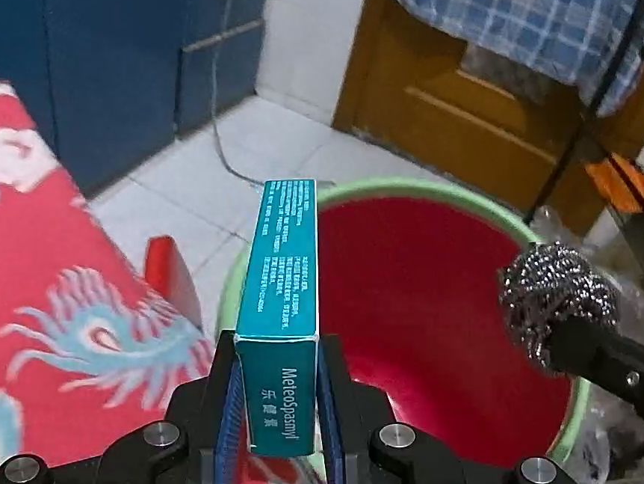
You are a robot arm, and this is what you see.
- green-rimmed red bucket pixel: (452, 351)
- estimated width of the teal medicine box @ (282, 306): 2 centimetres
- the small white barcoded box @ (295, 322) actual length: small white barcoded box not found
